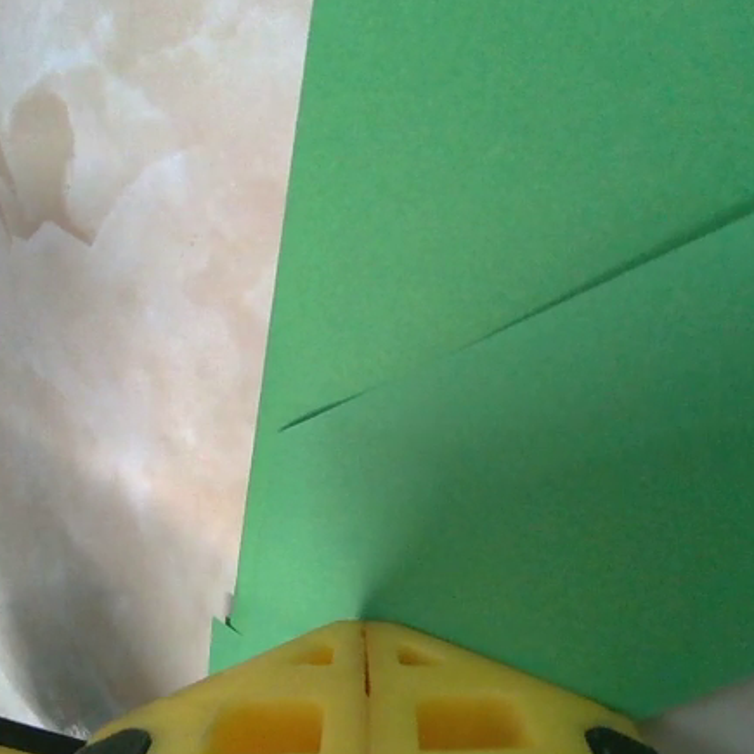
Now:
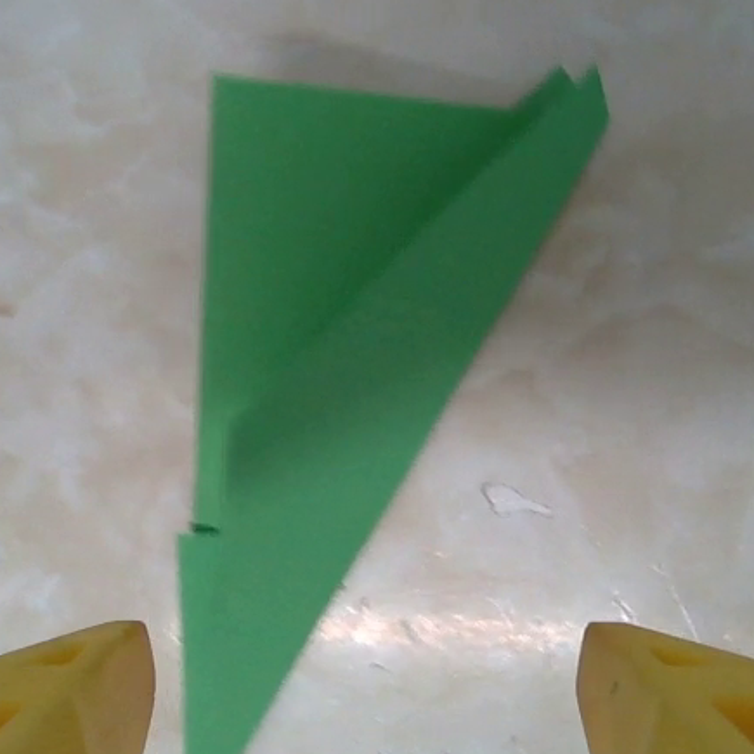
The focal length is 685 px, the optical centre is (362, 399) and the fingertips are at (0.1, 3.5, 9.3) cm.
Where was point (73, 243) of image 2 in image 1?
[149, 144]
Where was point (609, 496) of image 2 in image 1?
out of view
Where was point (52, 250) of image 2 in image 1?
[128, 151]
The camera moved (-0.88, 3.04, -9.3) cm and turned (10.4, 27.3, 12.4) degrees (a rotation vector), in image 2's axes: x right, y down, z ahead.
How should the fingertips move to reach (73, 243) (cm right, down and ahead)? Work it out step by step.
In image 1: (149, 144)
Lens distortion: small
Without the rotation = (149, 144) rotated by (-10.4, -27.3, -12.4) degrees = (-343, 324)
Parallax in x = -343 - 73 = -416 px
Pixels from centre = -343 - 362 = -705 px
Depth = (focal length * move right - pixels from centre * move ahead) / parallax = (685 * (-0.88) - (-705) * (-9.3)) / (-416) = (-602.8 - 6556.5) / (-416) = -7159.3 / (-416) = 17.2 cm
Right of the camera = (x - centre x) * depth / focal length = (73 - 362) * 17.2 / 685 = -7.3 cm
Down from the camera = (y - centre y) * depth / focal length = (243 - 399) * 17.2 / 685 = -3.9 cm
Offset = (right, down, depth) - fingertips = (-7.3, -3.9, 17.2) - (0.1, 3.5, 9.3) = (-7.4, -7.4, 7.9) cm
Would closing now pinch that exact spot? no
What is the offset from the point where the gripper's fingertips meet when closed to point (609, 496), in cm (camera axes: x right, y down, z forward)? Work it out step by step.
In image 1: out of view, so can't triangulate
Depth ~ 15.4 cm
Right of the camera = (x - centre x) * depth / focal length = (609 - 362) * 15.4 / 685 = 5.6 cm
Down from the camera = (y - centre y) * depth / focal length = (496 - 399) * 15.4 / 685 = 2.2 cm
Offset = (right, down, depth) - fingertips = (5.6, 2.2, 15.4) - (0.1, 3.5, 9.3) = (5.5, -1.3, 6.1) cm
Would closing now pinch that exact spot? no
